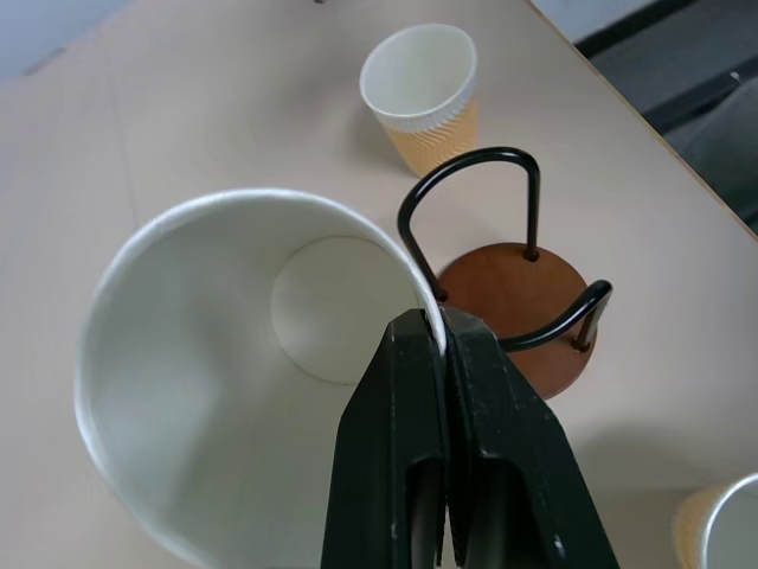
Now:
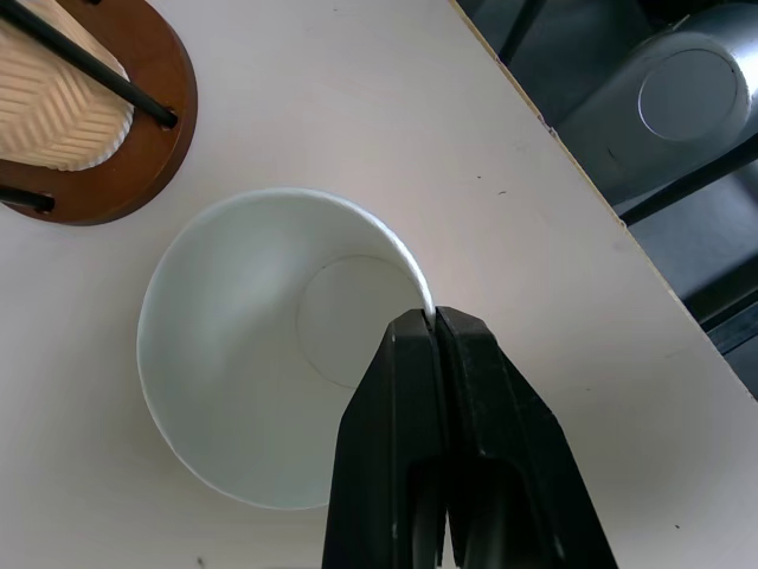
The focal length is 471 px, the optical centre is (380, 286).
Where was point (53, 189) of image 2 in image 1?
hidden
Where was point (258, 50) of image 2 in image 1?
[627, 302]
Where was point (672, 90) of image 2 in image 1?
out of view
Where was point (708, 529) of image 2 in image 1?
out of view
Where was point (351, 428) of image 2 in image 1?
on the gripper
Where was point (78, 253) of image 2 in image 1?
hidden
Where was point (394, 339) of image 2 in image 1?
on the gripper
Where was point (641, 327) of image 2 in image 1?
out of view
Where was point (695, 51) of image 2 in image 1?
out of view
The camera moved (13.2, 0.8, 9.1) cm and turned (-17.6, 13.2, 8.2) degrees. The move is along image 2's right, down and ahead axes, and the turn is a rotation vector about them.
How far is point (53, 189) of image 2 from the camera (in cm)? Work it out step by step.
Same point in image 1: hidden, so can't triangulate
Estimated depth ≈ 20.8 cm
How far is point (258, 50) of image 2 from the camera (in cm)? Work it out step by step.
Same point in image 1: (627, 302)
Lens distortion: small
Corrected for the turn = (627, 302) rotated by (17.6, -13.2, -8.2) degrees = (499, 132)
Disparity in x = 499 − 258 = 241 px
Pixels from centre = 499 − 380 = 119 px
Depth = (focal length × move right − pixels from centre × move ahead) ÷ disparity = (471 × 13.2 − 119 × 9.1) ÷ 241 = (6217.2 − 1082.9) ÷ 241 = 5134.3 ÷ 241 = 21.3 cm
